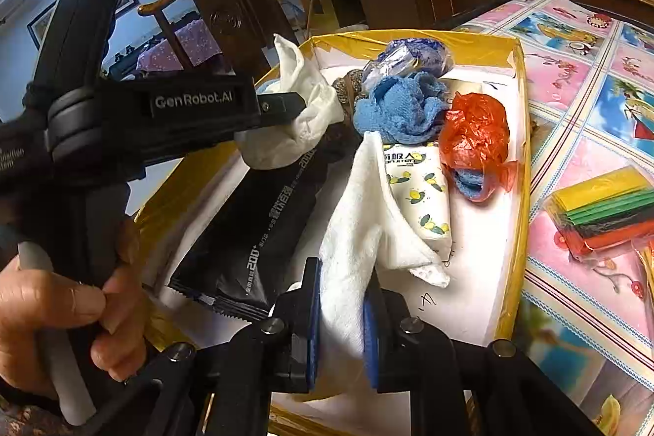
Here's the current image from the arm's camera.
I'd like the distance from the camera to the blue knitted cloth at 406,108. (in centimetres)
16.7
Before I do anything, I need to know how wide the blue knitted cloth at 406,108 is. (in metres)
0.041
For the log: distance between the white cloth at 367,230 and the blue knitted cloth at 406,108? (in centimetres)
8.9
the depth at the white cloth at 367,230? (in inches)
4.3
